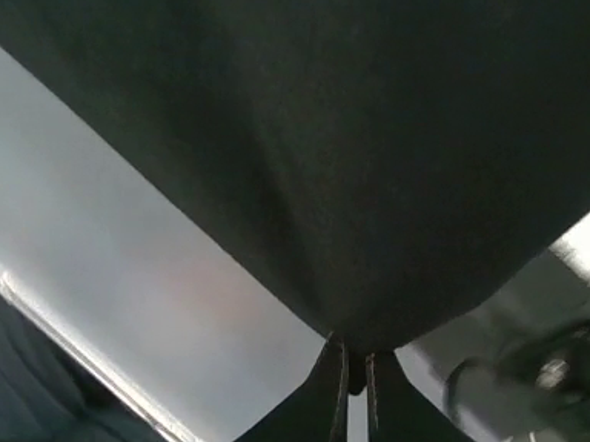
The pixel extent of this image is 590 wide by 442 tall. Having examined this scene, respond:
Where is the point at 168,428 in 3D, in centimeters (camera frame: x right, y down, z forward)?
(-14.1, 23.4, 68.1)

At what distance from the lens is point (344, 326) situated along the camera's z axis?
0.14m

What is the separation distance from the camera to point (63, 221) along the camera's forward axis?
0.52 meters

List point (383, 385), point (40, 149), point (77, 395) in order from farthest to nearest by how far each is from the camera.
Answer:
1. point (77, 395)
2. point (40, 149)
3. point (383, 385)

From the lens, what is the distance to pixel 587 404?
0.940 ft

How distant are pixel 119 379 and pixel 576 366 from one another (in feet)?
1.73

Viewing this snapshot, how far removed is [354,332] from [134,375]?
54.9 centimetres

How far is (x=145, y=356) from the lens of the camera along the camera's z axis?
59.2 centimetres

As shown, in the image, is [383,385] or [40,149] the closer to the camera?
[383,385]

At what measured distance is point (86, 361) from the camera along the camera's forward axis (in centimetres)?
70.3

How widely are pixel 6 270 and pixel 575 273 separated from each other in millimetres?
597

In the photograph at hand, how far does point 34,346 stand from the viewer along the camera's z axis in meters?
0.81

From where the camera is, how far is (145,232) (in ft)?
1.47

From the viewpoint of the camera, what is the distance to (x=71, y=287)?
0.59 metres

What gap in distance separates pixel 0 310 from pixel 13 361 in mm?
79

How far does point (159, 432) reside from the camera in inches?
27.94

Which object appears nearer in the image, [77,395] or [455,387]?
[455,387]

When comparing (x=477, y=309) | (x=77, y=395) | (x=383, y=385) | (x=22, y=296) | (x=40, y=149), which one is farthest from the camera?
(x=77, y=395)

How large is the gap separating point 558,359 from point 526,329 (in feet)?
0.07

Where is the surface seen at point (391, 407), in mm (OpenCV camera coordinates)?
(15, 29, 91)

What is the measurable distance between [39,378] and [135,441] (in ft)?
0.51

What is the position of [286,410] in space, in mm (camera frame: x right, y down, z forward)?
(-1, 29, 92)

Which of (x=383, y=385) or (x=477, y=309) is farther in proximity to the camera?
(x=477, y=309)
